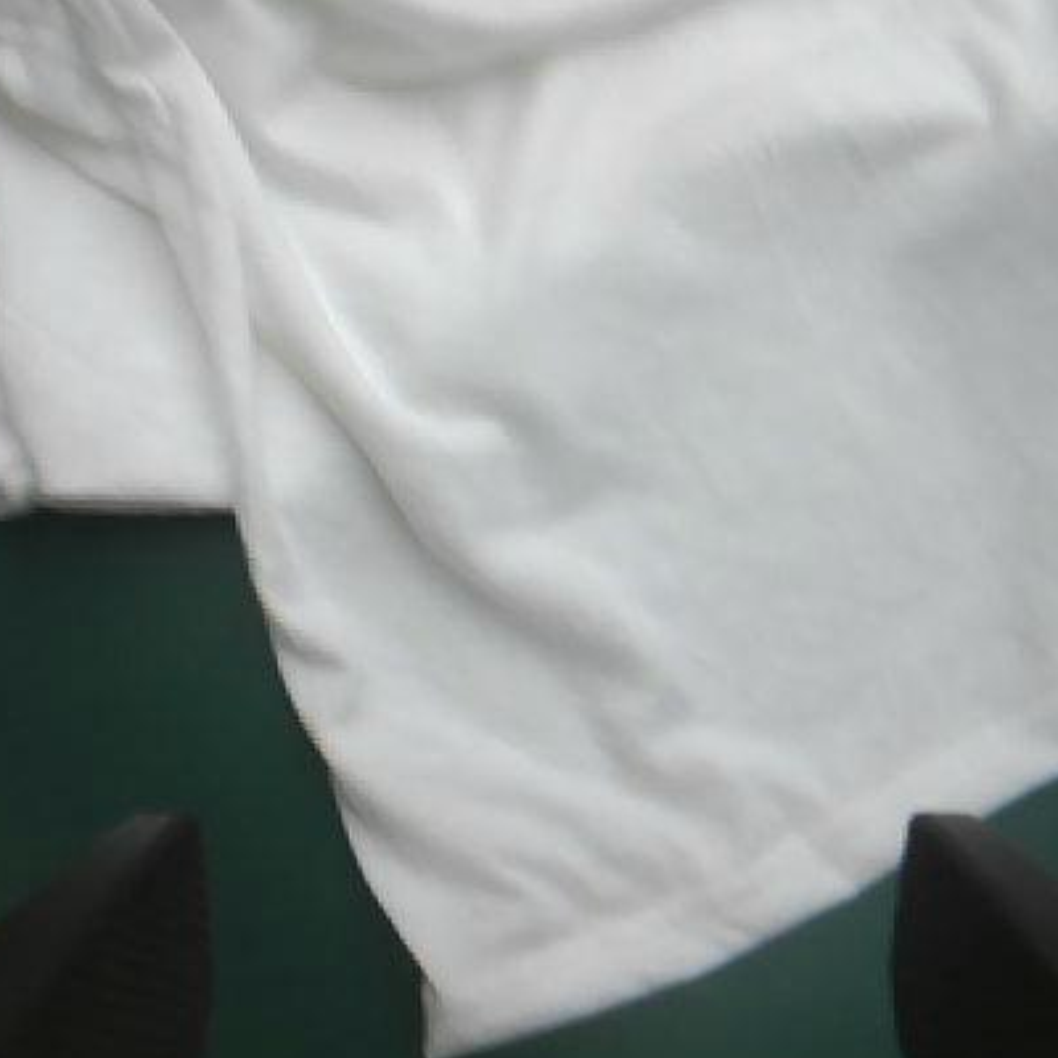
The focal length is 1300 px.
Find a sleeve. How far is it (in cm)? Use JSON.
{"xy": [85, 408], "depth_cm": 32.2}
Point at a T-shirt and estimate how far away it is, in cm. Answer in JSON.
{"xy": [744, 416], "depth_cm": 34.2}
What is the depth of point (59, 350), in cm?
32.2
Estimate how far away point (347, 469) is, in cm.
33.2
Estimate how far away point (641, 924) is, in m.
0.322
